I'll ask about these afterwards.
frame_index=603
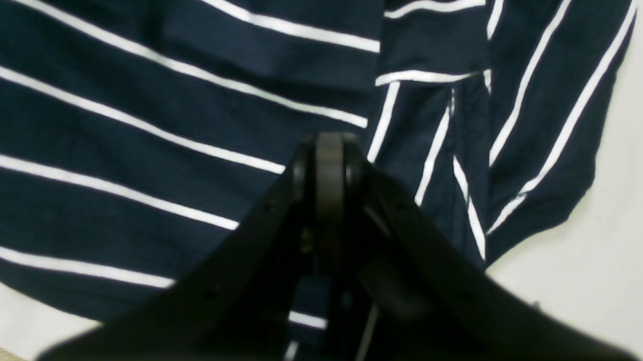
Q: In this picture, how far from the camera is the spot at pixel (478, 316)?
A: 0.053 meters.
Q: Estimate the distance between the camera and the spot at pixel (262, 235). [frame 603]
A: 0.075 meters.
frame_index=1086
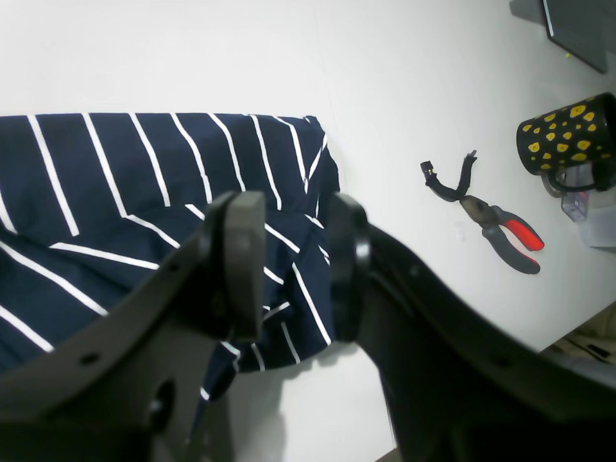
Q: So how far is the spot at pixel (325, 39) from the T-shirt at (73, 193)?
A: 0.258 meters.
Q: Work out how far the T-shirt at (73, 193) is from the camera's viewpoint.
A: 0.195 meters.
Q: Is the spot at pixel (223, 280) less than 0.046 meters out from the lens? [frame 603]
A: Nope.
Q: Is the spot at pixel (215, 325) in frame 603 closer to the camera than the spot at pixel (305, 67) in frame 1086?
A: Yep.
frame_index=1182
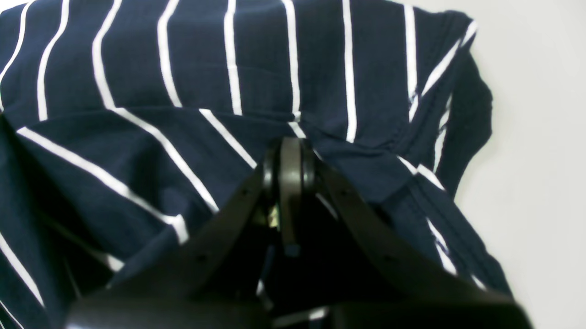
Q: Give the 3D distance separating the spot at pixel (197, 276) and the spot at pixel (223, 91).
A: 0.110 meters.
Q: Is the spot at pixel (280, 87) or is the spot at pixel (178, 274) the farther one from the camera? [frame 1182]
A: The spot at pixel (280, 87).
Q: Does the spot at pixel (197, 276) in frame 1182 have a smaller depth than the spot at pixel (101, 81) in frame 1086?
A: Yep.
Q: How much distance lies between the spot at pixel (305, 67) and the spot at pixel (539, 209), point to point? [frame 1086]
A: 0.386 meters.
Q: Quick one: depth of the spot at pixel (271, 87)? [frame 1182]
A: 0.140 meters.
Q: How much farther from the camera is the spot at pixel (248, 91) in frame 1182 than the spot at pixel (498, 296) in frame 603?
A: 0.083 meters.
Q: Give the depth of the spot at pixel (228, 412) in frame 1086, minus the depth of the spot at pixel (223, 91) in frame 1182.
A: 0.100 meters.
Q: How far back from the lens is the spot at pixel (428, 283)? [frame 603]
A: 0.061 meters.
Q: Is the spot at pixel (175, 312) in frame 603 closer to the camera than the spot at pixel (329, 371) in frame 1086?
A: Yep.
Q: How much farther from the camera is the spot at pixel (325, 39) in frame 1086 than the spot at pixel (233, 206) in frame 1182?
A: 0.253 meters.
